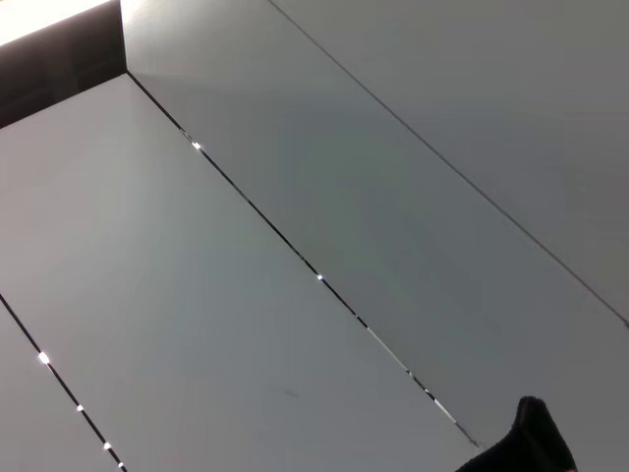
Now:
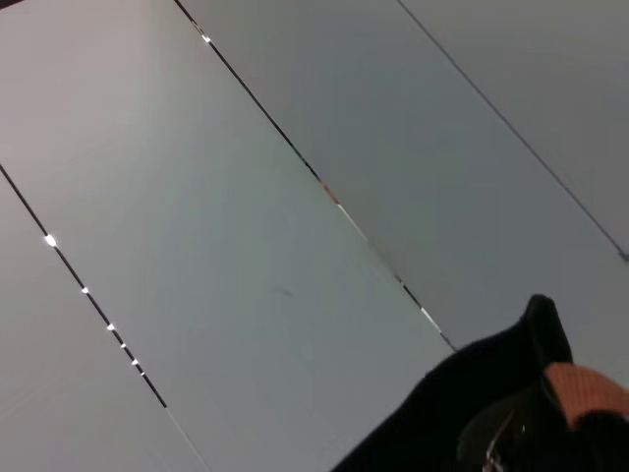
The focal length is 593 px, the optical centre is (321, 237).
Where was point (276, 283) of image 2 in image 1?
[278, 383]
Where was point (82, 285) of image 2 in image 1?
[76, 402]
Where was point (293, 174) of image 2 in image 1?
[288, 268]
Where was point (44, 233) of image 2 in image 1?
[37, 350]
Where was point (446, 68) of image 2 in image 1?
[427, 155]
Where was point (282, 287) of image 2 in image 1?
[285, 387]
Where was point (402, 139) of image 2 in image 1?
[392, 225]
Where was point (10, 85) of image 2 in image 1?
[3, 204]
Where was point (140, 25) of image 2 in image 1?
[130, 137]
